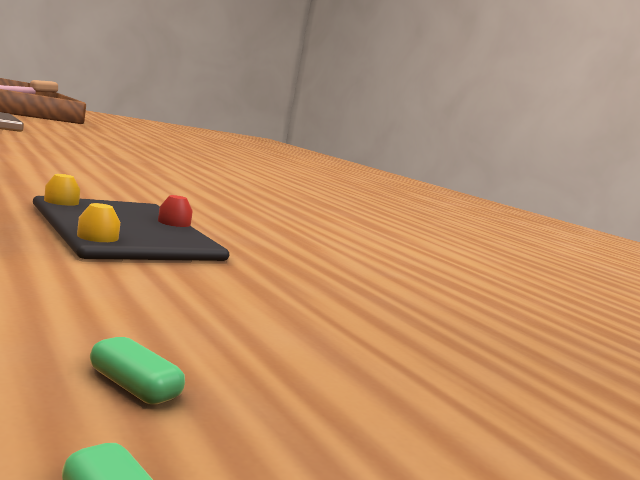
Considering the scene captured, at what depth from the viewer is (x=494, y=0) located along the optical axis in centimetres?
253.2

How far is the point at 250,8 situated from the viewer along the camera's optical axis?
3.432m

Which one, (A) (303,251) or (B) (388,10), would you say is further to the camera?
(B) (388,10)

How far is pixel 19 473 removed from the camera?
0.146m

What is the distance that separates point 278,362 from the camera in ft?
0.783

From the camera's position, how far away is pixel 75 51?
298.2cm

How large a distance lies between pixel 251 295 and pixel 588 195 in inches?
83.17

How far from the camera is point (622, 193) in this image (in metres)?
2.068

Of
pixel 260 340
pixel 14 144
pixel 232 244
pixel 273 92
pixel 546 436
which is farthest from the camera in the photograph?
pixel 273 92

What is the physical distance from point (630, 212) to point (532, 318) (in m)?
1.910

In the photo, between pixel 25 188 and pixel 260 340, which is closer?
pixel 260 340

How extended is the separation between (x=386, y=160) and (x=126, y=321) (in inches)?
112.34

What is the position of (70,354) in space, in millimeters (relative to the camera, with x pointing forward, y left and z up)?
(212, 87, -40)

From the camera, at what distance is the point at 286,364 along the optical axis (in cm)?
23.8

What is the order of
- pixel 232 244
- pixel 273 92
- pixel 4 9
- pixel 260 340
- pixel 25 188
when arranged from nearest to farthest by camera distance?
pixel 260 340, pixel 232 244, pixel 25 188, pixel 4 9, pixel 273 92

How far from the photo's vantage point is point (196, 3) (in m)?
3.253

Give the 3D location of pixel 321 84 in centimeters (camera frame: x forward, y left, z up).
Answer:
(351.4, -0.9, 90.4)

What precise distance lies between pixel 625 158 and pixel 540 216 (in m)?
1.246

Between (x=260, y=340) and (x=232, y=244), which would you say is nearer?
(x=260, y=340)

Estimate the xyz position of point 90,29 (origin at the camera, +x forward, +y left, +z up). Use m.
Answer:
(2.994, 1.136, 1.042)

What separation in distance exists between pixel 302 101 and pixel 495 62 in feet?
4.678

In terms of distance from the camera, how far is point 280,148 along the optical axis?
149.4 cm

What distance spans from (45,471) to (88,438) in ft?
0.057
